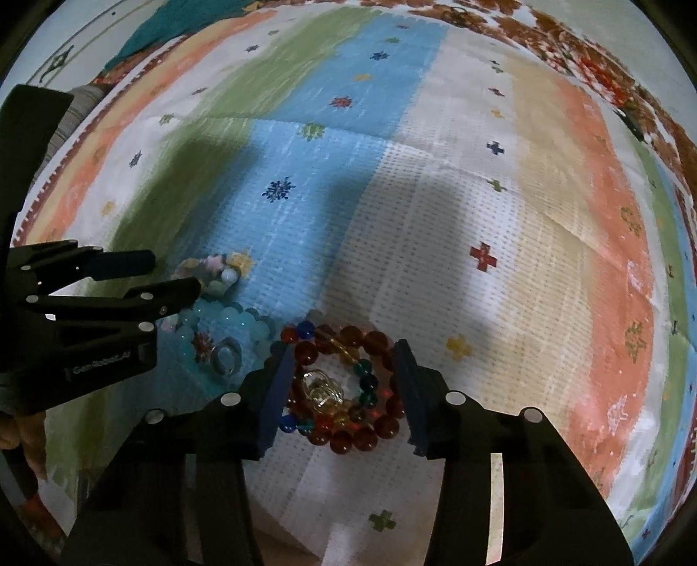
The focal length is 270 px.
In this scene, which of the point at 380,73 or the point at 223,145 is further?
the point at 380,73

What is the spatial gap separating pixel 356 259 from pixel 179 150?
199 millimetres

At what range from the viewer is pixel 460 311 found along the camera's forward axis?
0.143 m

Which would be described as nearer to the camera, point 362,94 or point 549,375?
point 549,375

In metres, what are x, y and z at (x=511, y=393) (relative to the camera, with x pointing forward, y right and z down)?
(0.128, 0.097, 0.065)

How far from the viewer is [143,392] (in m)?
0.133

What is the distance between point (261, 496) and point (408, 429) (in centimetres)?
9.8

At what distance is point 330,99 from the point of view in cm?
20.3

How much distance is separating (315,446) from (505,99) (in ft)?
1.184

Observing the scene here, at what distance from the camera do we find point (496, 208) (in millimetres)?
160

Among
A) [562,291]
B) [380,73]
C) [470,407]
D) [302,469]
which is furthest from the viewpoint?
[380,73]

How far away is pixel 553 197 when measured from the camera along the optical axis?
0.165 m

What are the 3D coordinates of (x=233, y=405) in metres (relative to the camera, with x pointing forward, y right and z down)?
(0.070, -0.034, 0.036)

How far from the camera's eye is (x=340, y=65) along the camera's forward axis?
0.224m

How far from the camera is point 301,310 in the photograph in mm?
149

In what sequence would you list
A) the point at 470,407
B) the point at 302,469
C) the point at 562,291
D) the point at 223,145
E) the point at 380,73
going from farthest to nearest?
the point at 380,73 > the point at 223,145 > the point at 562,291 > the point at 302,469 > the point at 470,407

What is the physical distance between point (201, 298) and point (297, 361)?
75 millimetres

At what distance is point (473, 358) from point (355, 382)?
0.067 m

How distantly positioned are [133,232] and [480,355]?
269 millimetres

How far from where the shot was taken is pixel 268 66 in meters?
0.230

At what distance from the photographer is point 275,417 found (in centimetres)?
8.1

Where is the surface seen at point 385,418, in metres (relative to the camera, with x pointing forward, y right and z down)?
(0.128, 0.020, 0.070)
